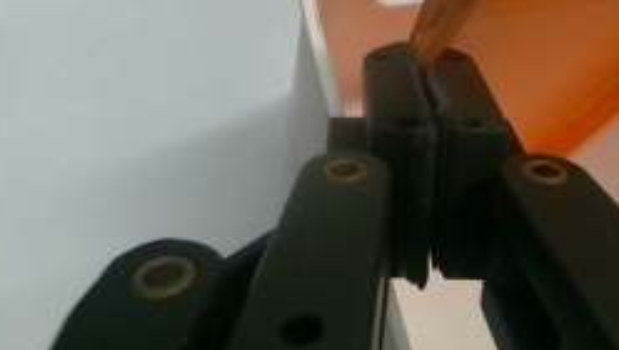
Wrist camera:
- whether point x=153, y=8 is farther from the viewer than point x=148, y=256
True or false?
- True
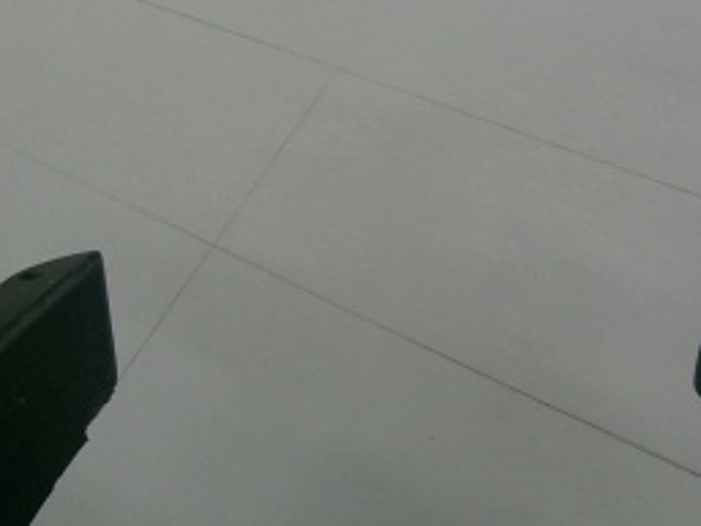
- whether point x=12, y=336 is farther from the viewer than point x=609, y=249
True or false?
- False
